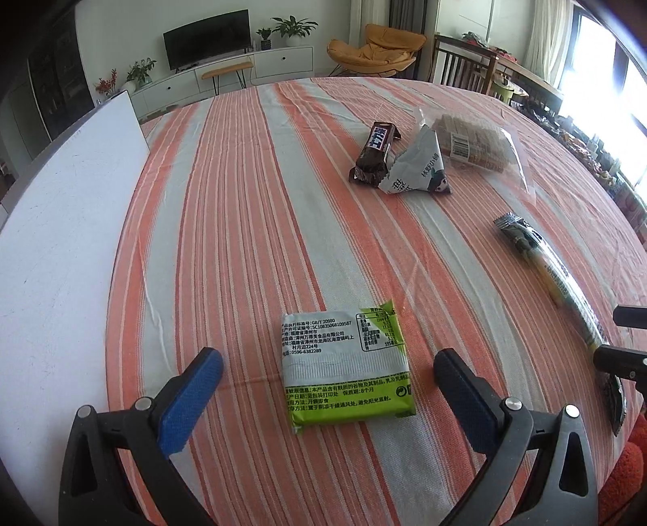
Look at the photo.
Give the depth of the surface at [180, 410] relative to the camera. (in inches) 2.6 inches
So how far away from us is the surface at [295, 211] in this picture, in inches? 6.5 inches
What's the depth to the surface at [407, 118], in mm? 265 millimeters
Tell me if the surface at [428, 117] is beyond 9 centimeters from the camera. yes
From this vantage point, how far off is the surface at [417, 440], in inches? 3.6 inches
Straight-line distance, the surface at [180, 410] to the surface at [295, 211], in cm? 13.7 centimeters
